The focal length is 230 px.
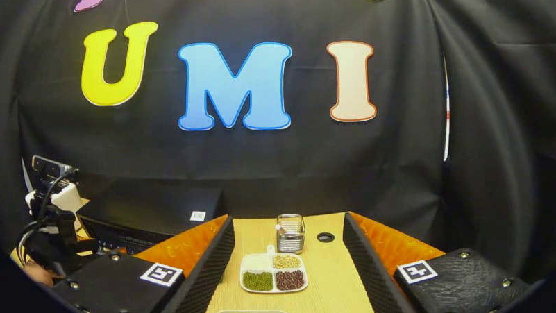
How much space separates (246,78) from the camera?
586 mm

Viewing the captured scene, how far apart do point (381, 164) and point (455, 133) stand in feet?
1.070

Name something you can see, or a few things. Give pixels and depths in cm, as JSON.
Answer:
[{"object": "small metal holder", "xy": [291, 234], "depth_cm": 59.3}]

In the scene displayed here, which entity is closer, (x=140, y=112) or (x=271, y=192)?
(x=140, y=112)

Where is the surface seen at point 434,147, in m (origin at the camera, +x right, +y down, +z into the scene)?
(0.594, -0.016, 0.694)

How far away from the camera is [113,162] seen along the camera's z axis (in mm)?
604

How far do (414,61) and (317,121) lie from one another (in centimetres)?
45.2

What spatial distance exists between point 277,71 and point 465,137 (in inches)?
27.70

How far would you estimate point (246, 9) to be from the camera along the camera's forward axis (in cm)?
51.8

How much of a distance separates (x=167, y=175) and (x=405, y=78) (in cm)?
88.4

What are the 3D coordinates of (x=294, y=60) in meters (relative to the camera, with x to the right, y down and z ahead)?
(0.047, -0.314, 0.589)

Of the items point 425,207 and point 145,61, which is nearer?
point 145,61

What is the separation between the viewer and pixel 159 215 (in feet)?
1.420

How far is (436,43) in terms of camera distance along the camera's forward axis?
0.580m

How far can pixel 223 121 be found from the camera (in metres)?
0.615

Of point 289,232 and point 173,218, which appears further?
point 289,232

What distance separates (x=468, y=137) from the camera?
0.563m

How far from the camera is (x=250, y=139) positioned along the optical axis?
650 mm
